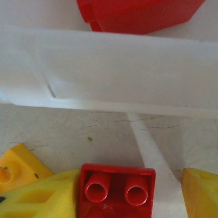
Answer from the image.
Q1. Find the left/right offset of the red lego at column 117, row 189 relative to the tips of the gripper.
A1. Something like 0.3 inches to the left.

